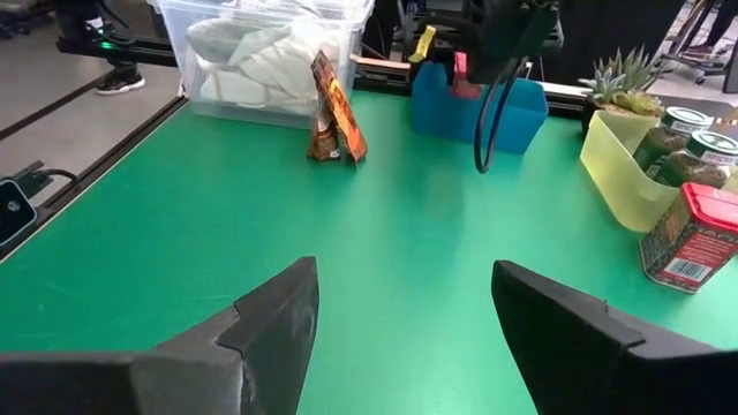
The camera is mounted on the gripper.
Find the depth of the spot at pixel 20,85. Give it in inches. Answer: It's roughly 88.8in from the lens.
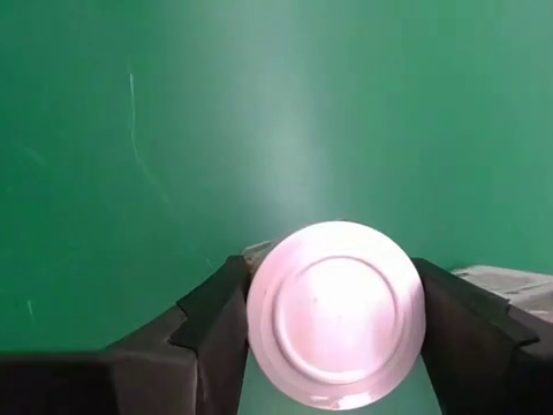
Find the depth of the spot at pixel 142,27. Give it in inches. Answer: It's roughly 7.9in from the lens.
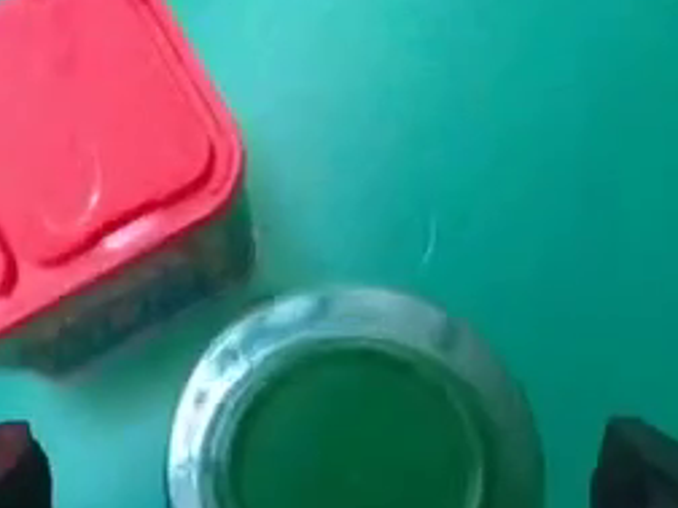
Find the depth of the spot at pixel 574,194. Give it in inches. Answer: It's roughly 8.9in from the lens.
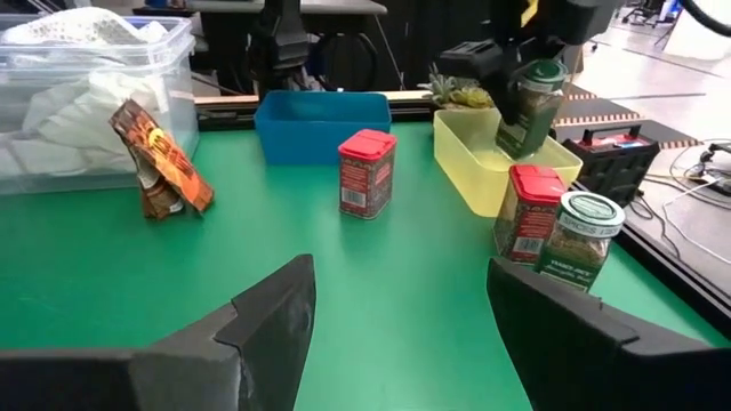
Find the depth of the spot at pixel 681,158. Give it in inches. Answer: It's roughly 99.1in from the lens.
